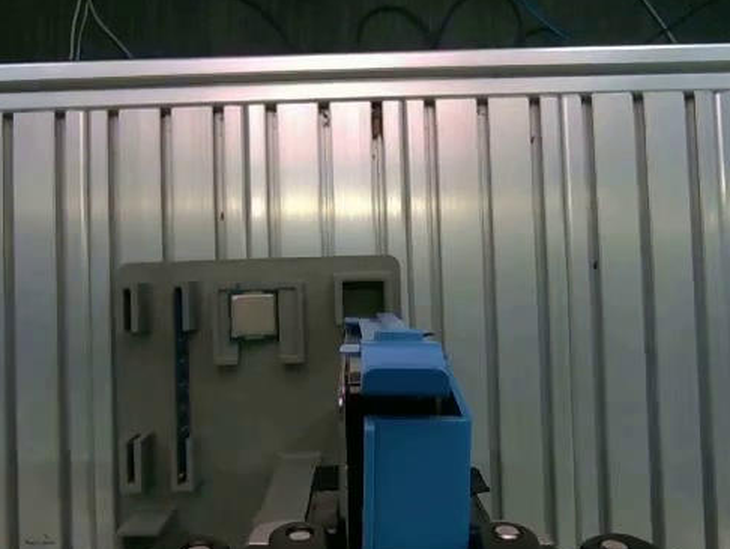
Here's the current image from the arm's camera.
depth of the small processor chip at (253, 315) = 42.6 centimeters
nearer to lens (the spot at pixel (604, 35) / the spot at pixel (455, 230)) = the spot at pixel (455, 230)
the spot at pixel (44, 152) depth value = 44.2 centimeters
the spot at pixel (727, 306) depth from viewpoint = 45.5 centimeters
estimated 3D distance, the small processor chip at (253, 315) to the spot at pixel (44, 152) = 20.4 centimeters
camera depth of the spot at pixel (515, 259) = 45.1 centimeters
